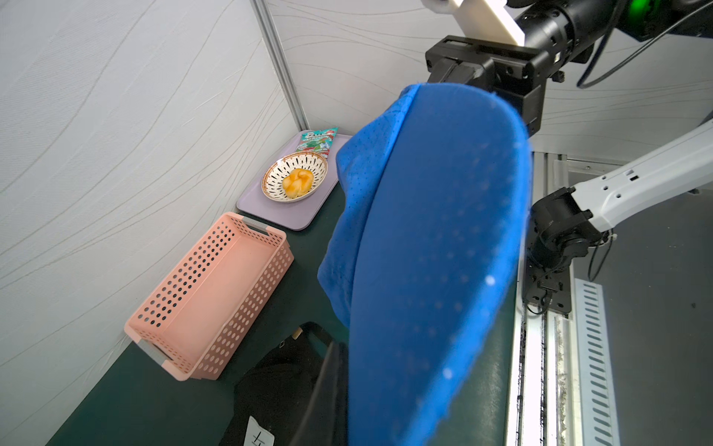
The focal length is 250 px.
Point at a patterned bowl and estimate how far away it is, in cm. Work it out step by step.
Location: (300, 160)
Opposite edges: (271, 199), (317, 153)
Size in pixels = √((317 - 271)² + (199 - 153)²) = 65 px
Actual size ≈ 19.1 cm
Depth = focal length × actual size / size in pixels = 250 × 19.1 / 65 = 73.5 cm
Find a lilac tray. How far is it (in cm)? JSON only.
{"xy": [293, 216], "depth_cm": 66.9}
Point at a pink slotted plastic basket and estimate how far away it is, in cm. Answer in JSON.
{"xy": [189, 324], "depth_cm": 53.8}
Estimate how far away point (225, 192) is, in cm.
71.1
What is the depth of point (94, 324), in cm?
49.5
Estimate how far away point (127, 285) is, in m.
0.536
